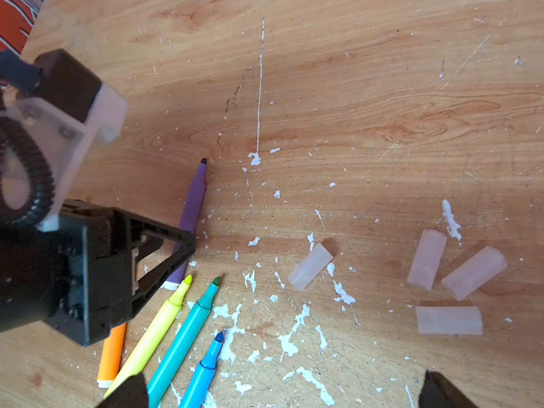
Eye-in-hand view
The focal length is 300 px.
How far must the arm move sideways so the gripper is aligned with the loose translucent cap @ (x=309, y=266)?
About 0.017 m right.
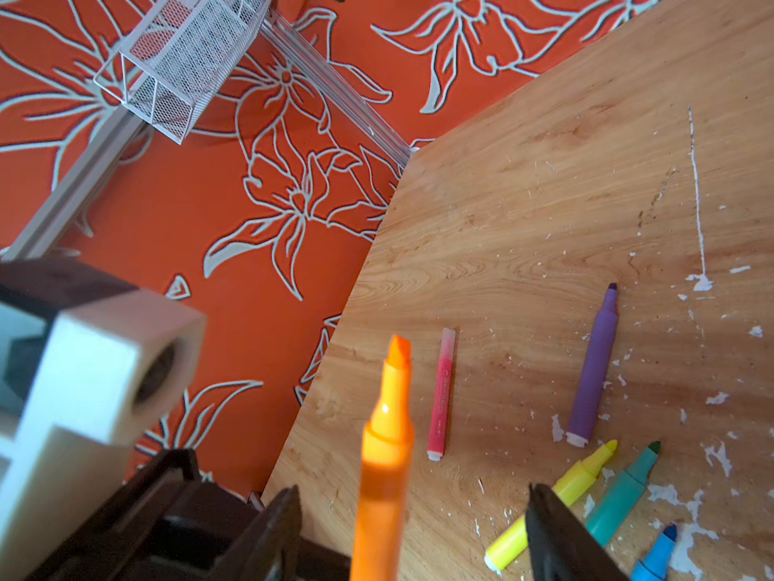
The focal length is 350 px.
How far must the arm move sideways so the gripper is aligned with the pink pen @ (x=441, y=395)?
About 0.025 m right.
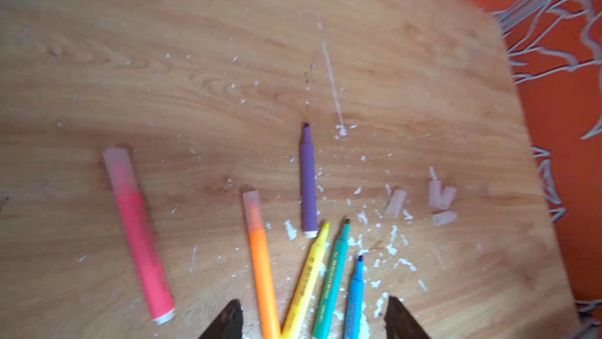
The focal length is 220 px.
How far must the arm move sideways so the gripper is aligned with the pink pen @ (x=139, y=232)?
About 0.132 m left.
